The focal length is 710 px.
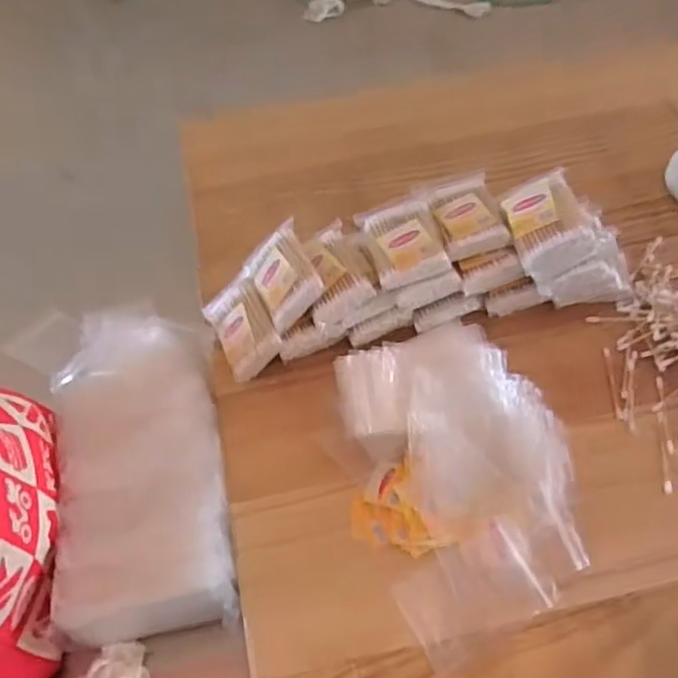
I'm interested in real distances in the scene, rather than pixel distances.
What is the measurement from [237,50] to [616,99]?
120.2 centimetres

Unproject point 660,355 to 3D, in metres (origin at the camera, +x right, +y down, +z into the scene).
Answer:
(0.272, 0.014, 0.592)

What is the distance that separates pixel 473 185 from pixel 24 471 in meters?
0.426

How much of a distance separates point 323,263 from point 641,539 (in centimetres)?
33.1

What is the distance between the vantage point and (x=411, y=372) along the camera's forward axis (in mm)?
553

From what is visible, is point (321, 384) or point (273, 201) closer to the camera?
point (321, 384)

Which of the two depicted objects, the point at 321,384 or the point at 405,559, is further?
the point at 321,384

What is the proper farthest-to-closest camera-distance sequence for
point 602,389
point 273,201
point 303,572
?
point 273,201, point 602,389, point 303,572

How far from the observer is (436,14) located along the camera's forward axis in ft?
6.064

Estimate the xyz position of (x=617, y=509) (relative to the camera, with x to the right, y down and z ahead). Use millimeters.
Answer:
(214, 131, 533)

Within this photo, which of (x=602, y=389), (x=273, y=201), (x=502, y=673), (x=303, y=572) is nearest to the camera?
(x=502, y=673)

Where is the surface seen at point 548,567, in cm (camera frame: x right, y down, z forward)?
(15.0, 16.3, 49.4)

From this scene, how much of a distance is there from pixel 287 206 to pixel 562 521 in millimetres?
401

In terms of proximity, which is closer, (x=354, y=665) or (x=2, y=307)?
(x=354, y=665)

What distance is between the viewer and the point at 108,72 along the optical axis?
1723mm

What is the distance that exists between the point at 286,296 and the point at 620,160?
427 millimetres

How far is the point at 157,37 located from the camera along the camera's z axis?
1853mm

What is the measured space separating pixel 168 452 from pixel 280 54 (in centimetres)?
144.1

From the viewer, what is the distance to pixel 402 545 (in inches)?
19.99

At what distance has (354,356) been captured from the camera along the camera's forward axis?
565 millimetres

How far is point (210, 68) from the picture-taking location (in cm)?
174.3

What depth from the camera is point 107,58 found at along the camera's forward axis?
1.783 m

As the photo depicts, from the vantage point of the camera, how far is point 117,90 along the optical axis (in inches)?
64.21
